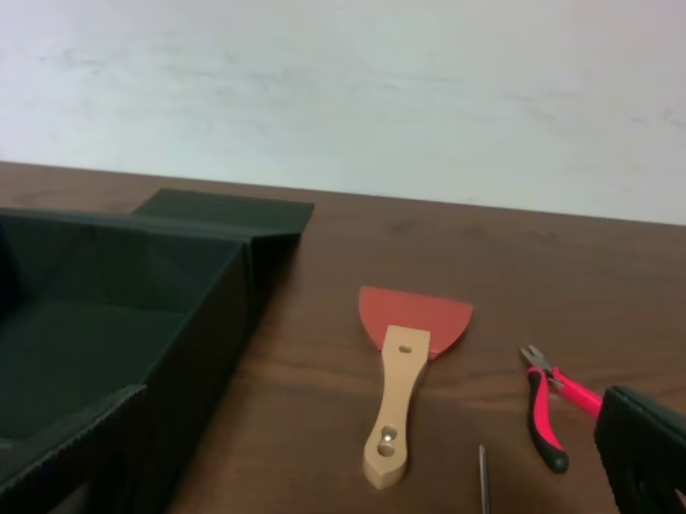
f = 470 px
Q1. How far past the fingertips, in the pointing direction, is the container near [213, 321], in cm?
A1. 17.1 cm.

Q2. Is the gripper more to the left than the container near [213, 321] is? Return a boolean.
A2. False

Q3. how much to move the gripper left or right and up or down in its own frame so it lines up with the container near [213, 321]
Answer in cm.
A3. Left 10.0 cm, down 8.5 cm.

